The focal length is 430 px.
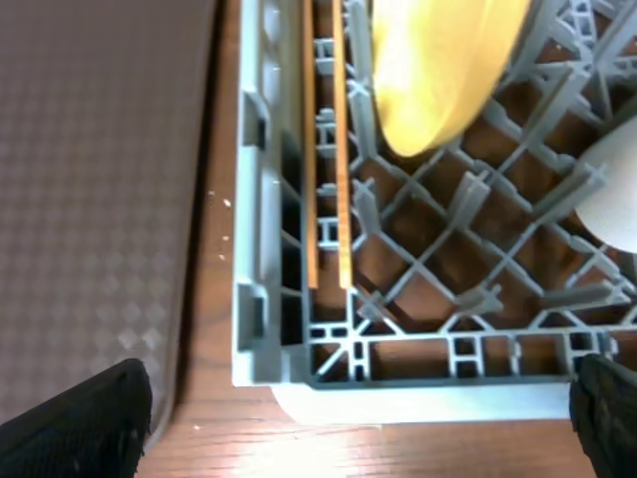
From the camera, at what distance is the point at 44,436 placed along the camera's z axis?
0.228ft

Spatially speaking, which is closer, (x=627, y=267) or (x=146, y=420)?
(x=146, y=420)

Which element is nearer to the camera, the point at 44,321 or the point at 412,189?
the point at 412,189

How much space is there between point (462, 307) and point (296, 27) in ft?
0.707

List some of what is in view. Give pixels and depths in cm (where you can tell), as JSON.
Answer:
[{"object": "plate", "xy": [445, 60]}, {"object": "chopsticks", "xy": [343, 181], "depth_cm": 28.0}]

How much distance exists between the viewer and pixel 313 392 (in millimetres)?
251

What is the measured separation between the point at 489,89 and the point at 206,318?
0.744 ft

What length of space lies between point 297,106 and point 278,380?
170mm

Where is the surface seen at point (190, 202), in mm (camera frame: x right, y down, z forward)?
(-90, -26, 314)

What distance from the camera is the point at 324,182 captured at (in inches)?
11.71

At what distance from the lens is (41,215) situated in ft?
1.096

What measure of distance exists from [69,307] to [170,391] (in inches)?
3.79

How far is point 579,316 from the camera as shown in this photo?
0.825 feet

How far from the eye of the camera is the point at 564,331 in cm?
24.4

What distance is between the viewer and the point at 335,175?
296 millimetres

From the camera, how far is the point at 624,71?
0.865 ft

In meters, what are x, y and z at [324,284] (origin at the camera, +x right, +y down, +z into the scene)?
(0.005, 0.030, 0.287)

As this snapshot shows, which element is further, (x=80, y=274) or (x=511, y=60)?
(x=80, y=274)
